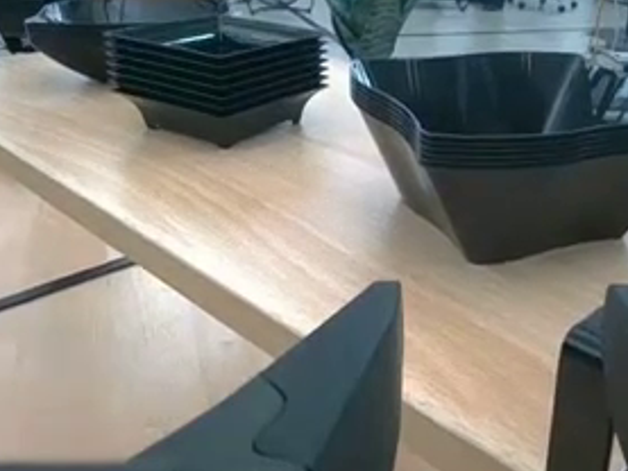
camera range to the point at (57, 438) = 35.7 centimeters
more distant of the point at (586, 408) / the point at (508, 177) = the point at (508, 177)
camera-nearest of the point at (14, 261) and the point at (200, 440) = the point at (200, 440)
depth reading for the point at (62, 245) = 54.4 centimeters
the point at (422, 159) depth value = 18.8 centimeters
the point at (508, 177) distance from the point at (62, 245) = 42.1 centimeters
